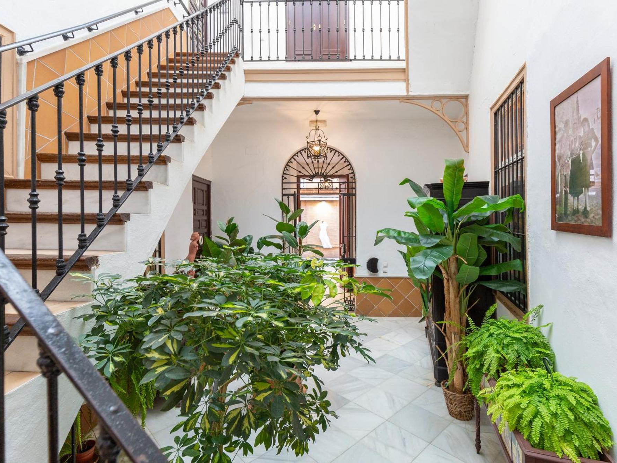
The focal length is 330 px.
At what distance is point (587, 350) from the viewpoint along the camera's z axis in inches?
59.3

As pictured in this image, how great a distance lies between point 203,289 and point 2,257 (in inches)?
30.7

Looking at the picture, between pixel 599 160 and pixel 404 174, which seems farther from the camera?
pixel 404 174

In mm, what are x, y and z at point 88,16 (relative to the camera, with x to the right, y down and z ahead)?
(-2013, -1965, 3039)

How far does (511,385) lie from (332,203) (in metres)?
8.82

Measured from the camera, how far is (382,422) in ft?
8.05

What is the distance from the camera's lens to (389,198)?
5.31m

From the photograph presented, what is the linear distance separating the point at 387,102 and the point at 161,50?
2.97 meters

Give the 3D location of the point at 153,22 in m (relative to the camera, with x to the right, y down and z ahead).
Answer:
(-1.87, -2.52, 4.01)

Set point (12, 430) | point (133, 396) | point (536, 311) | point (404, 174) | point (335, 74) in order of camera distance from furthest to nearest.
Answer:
point (404, 174) > point (335, 74) > point (536, 311) > point (133, 396) > point (12, 430)

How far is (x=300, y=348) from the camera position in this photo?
4.05ft

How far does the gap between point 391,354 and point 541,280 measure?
6.74ft

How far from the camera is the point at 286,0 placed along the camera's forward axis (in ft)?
14.4

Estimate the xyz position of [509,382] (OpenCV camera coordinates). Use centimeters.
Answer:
(94, 71, 159)

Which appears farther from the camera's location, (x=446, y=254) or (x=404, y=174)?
(x=404, y=174)

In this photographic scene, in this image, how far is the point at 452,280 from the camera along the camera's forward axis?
2457 millimetres

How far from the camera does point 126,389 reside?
137 cm

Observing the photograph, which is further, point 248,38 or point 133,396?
point 248,38

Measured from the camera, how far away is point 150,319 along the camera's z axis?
121 cm

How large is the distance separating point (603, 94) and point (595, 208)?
1.50ft

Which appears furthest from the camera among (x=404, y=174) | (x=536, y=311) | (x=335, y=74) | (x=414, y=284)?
(x=404, y=174)

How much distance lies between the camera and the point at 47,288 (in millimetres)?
1374

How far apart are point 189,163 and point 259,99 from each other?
85.7 inches
